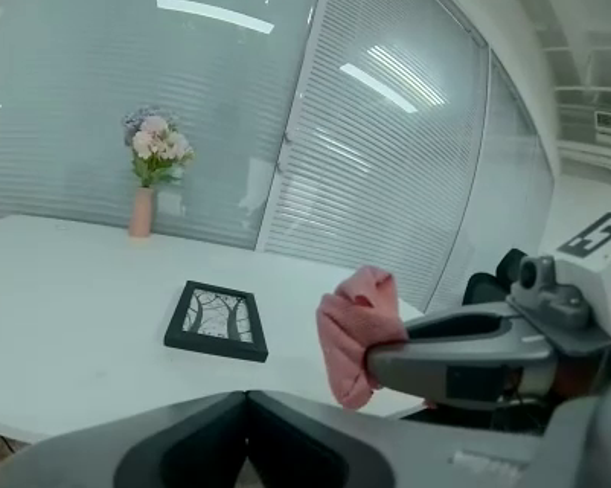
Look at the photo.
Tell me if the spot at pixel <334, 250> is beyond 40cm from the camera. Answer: yes
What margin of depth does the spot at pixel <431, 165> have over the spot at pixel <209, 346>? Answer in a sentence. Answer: Subtracting the depth of the spot at pixel <209, 346> from that of the spot at pixel <431, 165> gives 81.1cm.
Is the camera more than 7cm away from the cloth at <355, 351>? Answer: yes
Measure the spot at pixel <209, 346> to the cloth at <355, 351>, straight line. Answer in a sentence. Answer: Between the spot at pixel <209, 346> and the cloth at <355, 351>, the distance is 15.2cm.
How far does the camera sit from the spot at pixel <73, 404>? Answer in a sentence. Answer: In camera coordinates, the spot at pixel <73, 404> has a depth of 8.4cm.
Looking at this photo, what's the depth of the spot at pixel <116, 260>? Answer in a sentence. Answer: The spot at pixel <116, 260> has a depth from the camera of 31.6cm.
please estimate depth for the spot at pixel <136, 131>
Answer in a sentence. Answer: The photo places the spot at pixel <136, 131> at a depth of 38.8cm.
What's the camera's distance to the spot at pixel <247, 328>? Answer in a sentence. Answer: Seen from the camera, the spot at pixel <247, 328> lies at a depth of 26.5cm.
